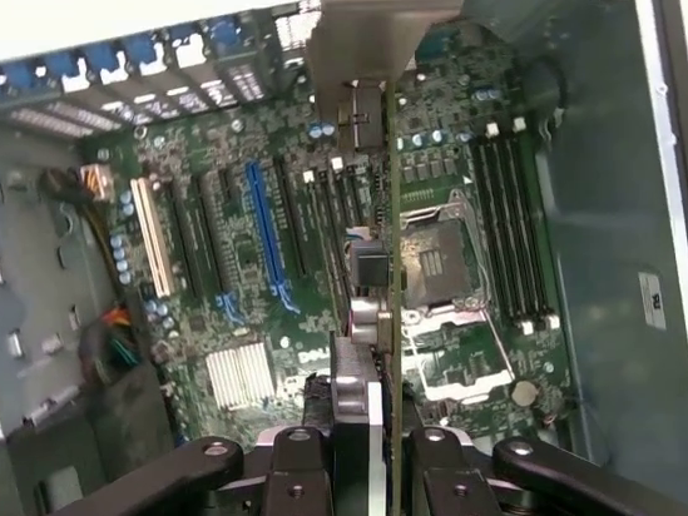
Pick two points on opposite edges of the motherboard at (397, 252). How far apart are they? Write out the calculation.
True span ≈ 30.5 cm
Edges: (149, 321), (542, 213)
Apparent span = √((542 - 149)² + (321 - 213)²) = 408 px
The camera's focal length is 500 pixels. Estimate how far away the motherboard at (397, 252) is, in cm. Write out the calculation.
Distance = focal length × true span / apparent span = 500 × 30.5 / 408 = 37.4 cm
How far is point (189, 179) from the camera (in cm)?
36.3
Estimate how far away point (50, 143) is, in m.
0.322
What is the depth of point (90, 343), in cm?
30.6
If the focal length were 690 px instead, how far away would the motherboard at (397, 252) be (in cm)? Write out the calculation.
Distance = focal length × true span / apparent span = 690 × 30.5 / 408 = 51.6 cm
